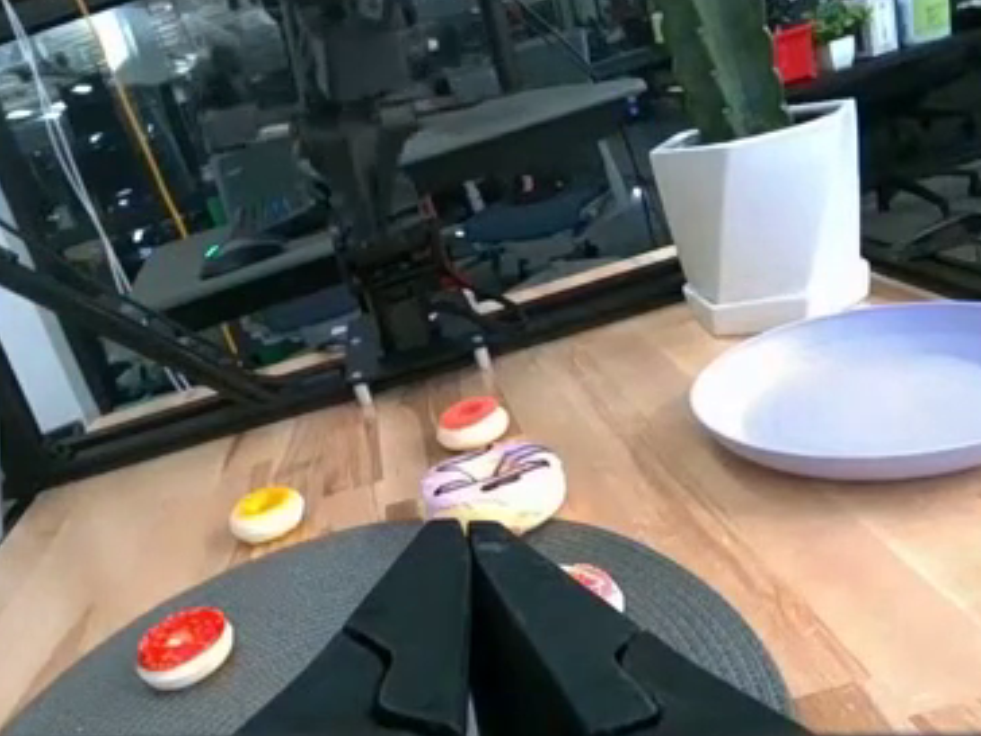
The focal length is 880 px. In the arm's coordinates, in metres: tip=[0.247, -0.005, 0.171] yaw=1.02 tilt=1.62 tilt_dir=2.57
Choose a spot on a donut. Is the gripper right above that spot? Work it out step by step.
Donut: pixel (187, 642)
Where the gripper would land: below the picture
Error right in the picture ≈ -0.162 m
Error up in the picture ≈ 0.276 m
Picture right, in the arm's axes = (cos(yaw), sin(yaw)) = (cos(1.02), sin(1.02)) = (0.523, 0.852)
Picture up, in the arm's axes = (-sin(yaw), cos(yaw)) = (-0.852, 0.523)
Move = error right · picture right + error up · picture up = -0.162 · (0.523, 0.852) + 0.276 · (-0.852, 0.523) = (-0.320, 0.006) m
New position = tip + move = (0.247, -0.005) + (-0.320, 0.006) = (-0.073, 0.001) m
Length of the move = √((-0.320)² + 0.006²) = 0.320 m
Lined up (within 0.02 m)? 0.320 ≥ 0.02, so no
